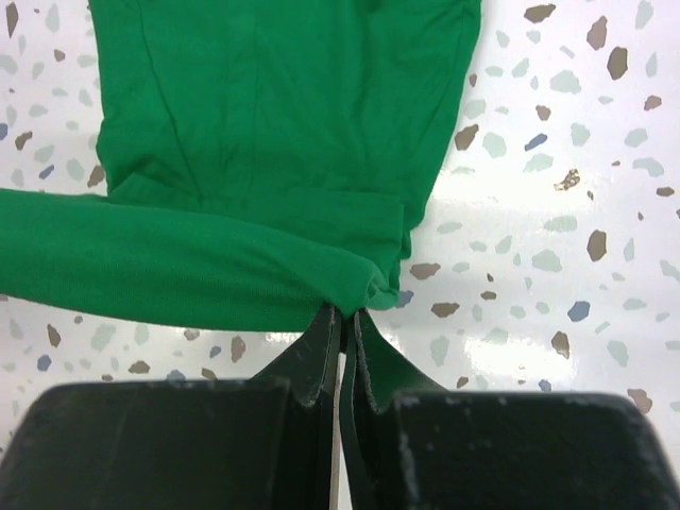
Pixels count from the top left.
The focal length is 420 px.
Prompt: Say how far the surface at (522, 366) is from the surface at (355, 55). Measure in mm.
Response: 242 millimetres

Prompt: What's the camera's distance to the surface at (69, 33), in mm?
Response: 329 millimetres

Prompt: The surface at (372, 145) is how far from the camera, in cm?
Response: 28.6 centimetres

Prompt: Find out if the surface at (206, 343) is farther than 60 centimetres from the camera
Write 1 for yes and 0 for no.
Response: 0

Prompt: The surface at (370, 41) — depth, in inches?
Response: 11.1 inches

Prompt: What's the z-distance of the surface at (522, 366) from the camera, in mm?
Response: 290 millimetres

